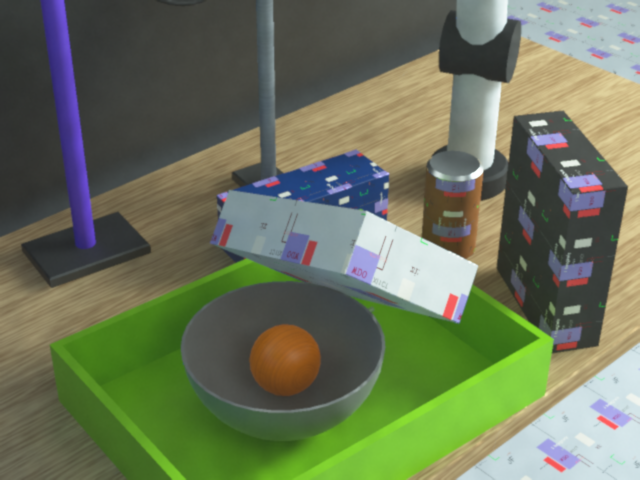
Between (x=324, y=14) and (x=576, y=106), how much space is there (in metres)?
0.398

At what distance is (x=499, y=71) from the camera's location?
137.9cm

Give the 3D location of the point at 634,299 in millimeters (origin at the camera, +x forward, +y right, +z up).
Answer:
(1315, 362, -68)

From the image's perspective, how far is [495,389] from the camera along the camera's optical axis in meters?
1.112

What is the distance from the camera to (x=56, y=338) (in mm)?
1253

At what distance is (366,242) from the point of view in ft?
3.266

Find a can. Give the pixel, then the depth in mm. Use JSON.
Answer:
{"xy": [452, 202], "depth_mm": 1318}

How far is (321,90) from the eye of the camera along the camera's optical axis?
1755 mm

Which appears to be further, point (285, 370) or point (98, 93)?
point (98, 93)

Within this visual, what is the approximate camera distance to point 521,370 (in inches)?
44.37

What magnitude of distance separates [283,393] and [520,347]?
247 millimetres

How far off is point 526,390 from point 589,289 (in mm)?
131

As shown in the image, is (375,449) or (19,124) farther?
(19,124)

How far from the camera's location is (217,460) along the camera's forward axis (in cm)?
110.0

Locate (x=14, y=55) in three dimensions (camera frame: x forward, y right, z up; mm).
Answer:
(1355, -362, 219)

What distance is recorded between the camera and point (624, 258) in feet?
4.533

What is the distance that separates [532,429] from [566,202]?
4.408 ft

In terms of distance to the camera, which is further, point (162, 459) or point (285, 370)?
point (285, 370)
